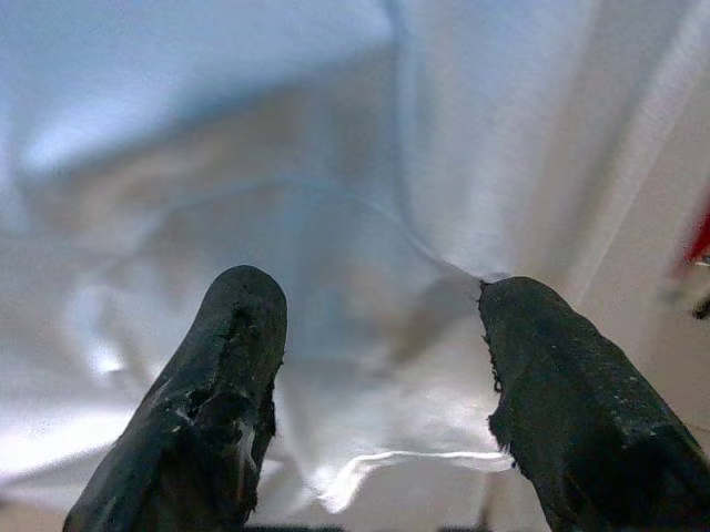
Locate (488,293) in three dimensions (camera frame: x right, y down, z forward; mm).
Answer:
(30, 7, 103)

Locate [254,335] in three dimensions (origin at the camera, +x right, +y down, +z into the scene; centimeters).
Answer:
(-1.7, 1.2, 7.6)

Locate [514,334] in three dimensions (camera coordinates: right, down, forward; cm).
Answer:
(3.0, 1.4, 8.6)

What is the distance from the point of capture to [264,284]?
9.2cm

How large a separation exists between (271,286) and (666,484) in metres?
0.072

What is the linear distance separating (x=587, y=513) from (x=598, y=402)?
17mm

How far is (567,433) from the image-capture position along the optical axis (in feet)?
0.216

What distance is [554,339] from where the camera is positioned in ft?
0.245

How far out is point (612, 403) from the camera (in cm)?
6.0

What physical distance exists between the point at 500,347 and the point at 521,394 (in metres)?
0.013

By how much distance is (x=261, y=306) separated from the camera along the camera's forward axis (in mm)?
84

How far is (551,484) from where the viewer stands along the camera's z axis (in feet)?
0.227

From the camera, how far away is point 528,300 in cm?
8.8

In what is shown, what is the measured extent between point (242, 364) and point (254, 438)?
0.037 feet

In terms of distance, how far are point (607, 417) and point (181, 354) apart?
2.45 inches

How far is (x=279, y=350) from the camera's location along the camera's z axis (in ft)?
0.281

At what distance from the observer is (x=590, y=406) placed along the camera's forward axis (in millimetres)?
62
